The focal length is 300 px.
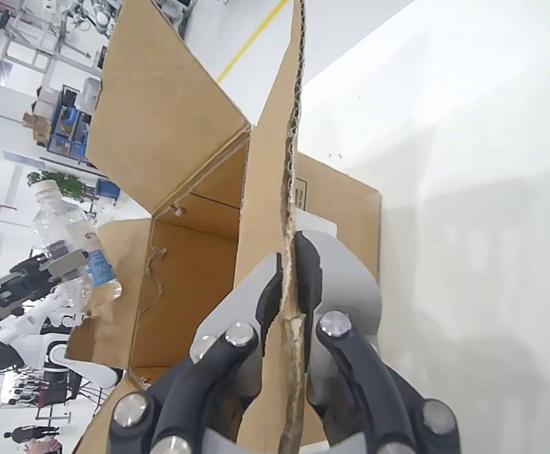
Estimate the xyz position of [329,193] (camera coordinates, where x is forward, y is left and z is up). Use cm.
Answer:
(26.5, -4.6, 2.9)

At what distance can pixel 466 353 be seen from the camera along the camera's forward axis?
212mm

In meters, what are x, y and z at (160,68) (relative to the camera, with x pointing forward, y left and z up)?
(0.235, 0.085, 0.117)

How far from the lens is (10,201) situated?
219.77 inches

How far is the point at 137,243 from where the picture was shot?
0.464 m

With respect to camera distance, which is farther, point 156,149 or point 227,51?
point 227,51

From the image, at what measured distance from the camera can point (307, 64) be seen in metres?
1.713

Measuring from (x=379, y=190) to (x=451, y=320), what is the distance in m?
0.151

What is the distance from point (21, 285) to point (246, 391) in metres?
0.407

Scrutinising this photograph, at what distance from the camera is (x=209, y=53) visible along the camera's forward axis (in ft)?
11.319

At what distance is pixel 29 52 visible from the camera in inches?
195.84

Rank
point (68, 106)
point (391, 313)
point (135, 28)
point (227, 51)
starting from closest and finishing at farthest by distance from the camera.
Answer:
1. point (135, 28)
2. point (391, 313)
3. point (227, 51)
4. point (68, 106)

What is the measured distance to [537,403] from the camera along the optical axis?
0.548 feet

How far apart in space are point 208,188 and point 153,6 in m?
0.170

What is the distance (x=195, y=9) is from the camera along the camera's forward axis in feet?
14.772

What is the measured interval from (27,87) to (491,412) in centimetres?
692.6

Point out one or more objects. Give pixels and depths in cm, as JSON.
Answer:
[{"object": "bottle", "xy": [71, 238], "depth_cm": 39.9}]

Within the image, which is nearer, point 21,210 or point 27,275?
point 27,275
